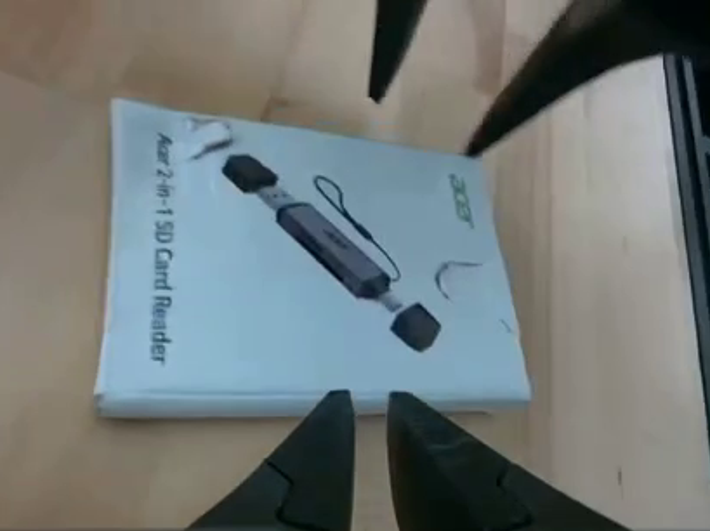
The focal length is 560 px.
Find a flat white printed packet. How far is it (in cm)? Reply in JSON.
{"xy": [306, 269], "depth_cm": 15.1}
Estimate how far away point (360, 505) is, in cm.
14.2
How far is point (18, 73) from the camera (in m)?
0.155
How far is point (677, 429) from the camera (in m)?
0.186
